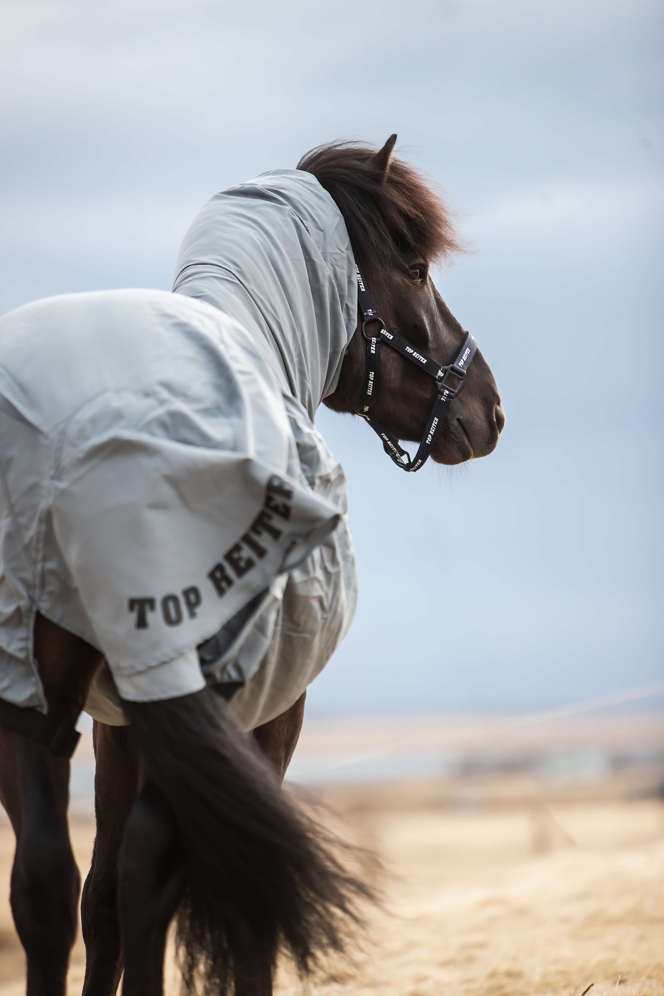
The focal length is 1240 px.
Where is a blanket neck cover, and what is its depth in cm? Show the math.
Pixel: (279, 275)
Opposite edges: (237, 185), (331, 393)
Apparent span = √((331 - 237)² + (393 - 185)²) = 228 px
True span ≈ 41.0 cm
Distance from the camera = focal length · true span / apparent span = 1240 · 41.0 / 228 = 223.0 cm
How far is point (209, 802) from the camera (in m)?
1.71
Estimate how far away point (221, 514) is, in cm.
174.5
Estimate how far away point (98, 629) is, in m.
1.71
